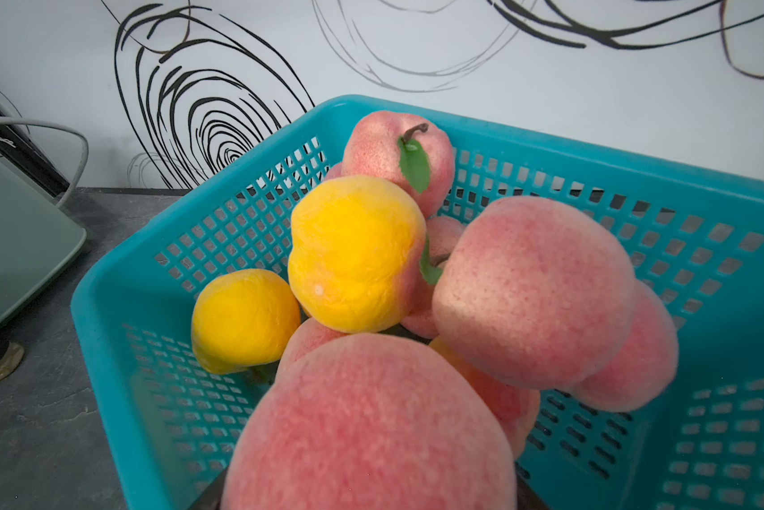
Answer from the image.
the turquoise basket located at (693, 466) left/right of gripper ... Right
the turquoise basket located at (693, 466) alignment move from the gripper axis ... 15.5 cm right, 5.5 cm down
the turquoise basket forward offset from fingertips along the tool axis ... 2.6 cm
